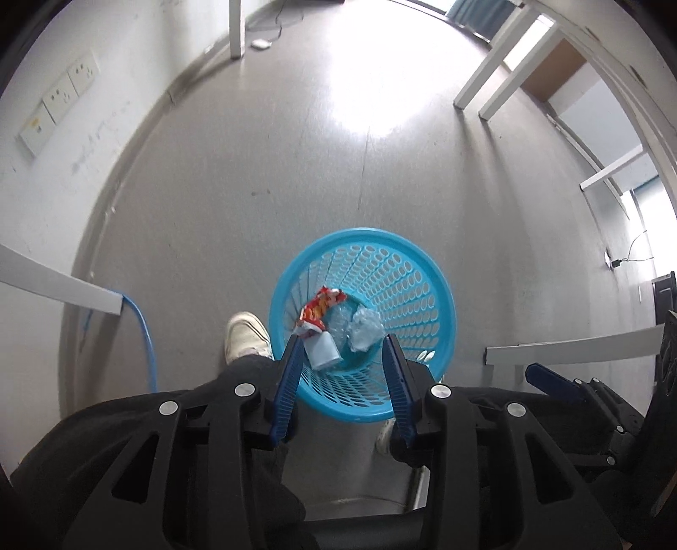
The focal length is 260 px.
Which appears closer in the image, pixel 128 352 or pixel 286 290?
pixel 286 290

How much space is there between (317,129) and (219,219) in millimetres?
405

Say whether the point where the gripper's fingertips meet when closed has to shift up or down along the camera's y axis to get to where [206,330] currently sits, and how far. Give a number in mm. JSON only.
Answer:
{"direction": "down", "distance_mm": 76}

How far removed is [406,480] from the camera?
512 millimetres

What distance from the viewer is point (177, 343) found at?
1.586ft

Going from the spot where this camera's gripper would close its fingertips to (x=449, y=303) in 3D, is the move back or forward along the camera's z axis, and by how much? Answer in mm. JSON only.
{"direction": "forward", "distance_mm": 238}

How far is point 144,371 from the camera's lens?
1.455ft

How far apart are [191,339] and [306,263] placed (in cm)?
35.5

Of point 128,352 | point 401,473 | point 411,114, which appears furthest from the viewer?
point 411,114

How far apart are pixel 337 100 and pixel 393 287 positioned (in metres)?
0.71

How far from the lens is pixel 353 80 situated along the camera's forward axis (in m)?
0.80

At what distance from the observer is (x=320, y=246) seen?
34.8 cm

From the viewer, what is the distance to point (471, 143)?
856 millimetres

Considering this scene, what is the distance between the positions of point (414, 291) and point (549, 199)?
3.592 ft

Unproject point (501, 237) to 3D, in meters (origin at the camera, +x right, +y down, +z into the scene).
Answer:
(0.544, -0.145, 0.759)

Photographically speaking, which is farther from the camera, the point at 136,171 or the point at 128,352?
the point at 136,171

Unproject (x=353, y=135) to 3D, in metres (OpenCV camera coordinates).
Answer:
(0.036, -0.452, 0.722)

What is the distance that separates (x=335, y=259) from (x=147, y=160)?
0.67 m

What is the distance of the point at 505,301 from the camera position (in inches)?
27.58

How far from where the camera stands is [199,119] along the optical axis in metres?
0.62

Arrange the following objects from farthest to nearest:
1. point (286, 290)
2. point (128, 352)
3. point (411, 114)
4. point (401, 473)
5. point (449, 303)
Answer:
point (411, 114) > point (401, 473) > point (128, 352) > point (449, 303) > point (286, 290)

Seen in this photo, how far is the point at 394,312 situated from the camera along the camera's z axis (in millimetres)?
511

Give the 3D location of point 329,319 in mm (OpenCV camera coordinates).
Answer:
(-25, 82, 546)

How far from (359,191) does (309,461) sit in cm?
69.0

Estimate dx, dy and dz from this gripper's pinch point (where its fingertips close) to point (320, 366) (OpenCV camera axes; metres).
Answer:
(-0.039, 0.128, 0.341)

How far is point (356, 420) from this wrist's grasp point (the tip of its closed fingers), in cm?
22.3

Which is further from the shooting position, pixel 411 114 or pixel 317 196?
pixel 411 114
